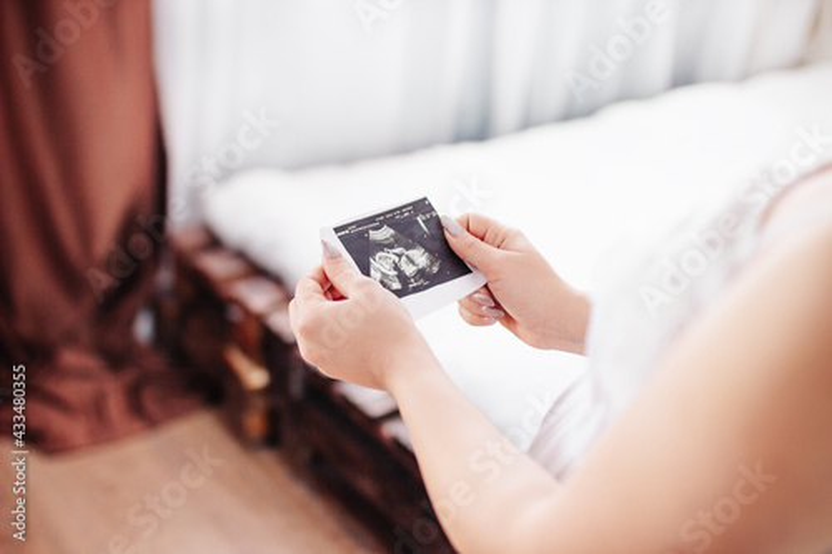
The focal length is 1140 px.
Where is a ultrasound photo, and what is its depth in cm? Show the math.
Pixel: (403, 248)
Endpoints: (335, 228), (470, 268)
Apparent span = √((470 - 335)² + (268 - 228)²) = 141 px
Physical span ≈ 10.5 cm
Distance = focal length · physical span / apparent span = 1140 · 10.5 / 141 = 84.9 cm
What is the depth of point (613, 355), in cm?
68.5
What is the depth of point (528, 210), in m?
1.253
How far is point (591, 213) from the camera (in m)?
1.257
